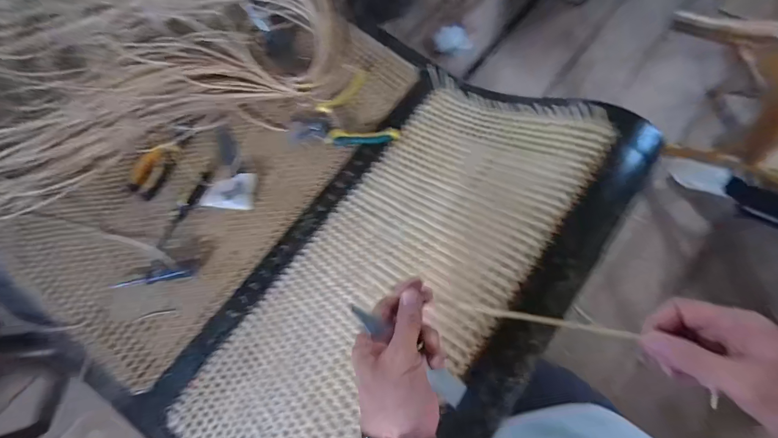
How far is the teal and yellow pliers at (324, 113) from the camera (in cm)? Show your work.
Edges: (288, 125), (365, 81)
Real size parallel to the image plane ≈ 15.4 cm
Size in pixels = √((365 - 288)² + (125 - 81)²) = 89 px
Focal length ≈ 340 px
Distance from the camera = focal length · real size / size in pixels = 340 · 15.4 / 89 = 58.8 cm
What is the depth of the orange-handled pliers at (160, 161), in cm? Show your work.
Edges: (184, 133), (141, 198)
Real size parallel to the image plane ≈ 12.7 cm
Size in pixels = √((184 - 141)² + (198 - 133)²) = 78 px
Distance from the camera = focal length · real size / size in pixels = 340 · 12.7 / 78 = 55.4 cm
